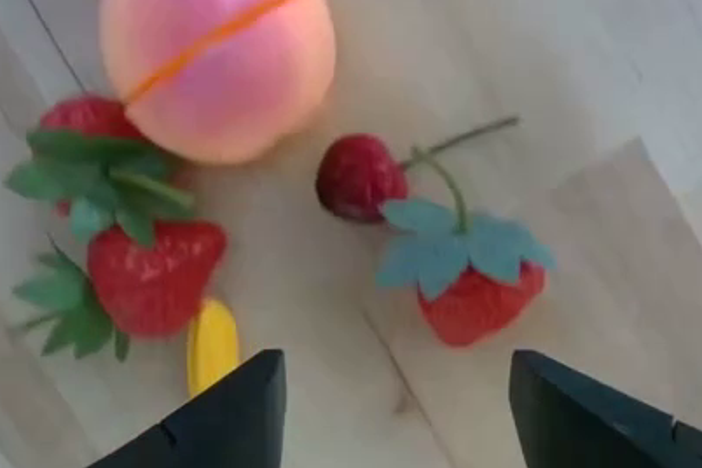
**Question:** Which side of the small strawberry at (472, 261), left or right, should a spoon go if it must sit between the small strawberry at (472, 261) and the red strawberry at (149, 280) in the picture?
**Answer:** left

**Question:** If the red strawberry at (149, 280) were shoved to the right across the picture, would it head toward the edge or the middle?
**Answer:** the middle

**Question:** Which side of the image centre has room free of the small strawberry at (472, 261), left or right?
**Answer:** left

